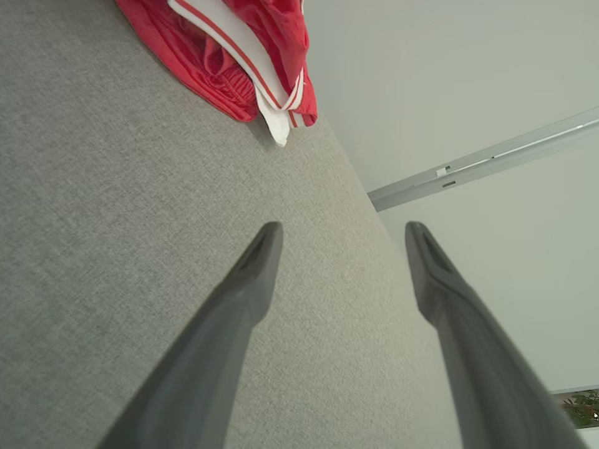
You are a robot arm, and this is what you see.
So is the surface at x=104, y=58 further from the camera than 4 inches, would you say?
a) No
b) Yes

b

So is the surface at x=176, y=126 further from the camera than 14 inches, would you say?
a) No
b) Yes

a

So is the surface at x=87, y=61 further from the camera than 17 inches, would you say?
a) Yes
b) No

b

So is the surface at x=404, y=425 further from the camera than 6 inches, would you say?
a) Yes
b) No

a

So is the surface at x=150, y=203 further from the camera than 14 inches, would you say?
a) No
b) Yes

a

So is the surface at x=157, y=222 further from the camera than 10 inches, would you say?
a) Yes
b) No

b

